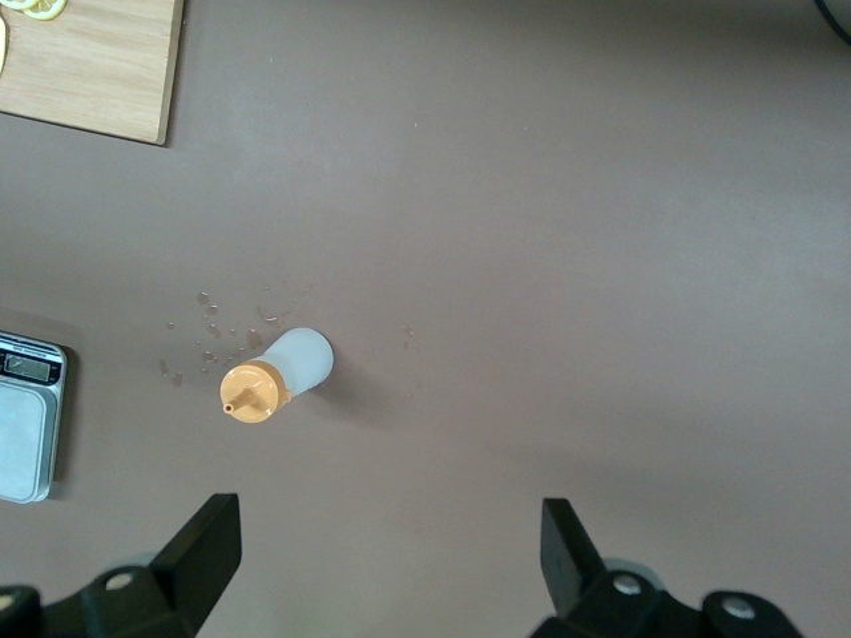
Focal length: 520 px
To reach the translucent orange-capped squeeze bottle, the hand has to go left.
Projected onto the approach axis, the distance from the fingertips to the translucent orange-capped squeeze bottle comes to 344 mm.
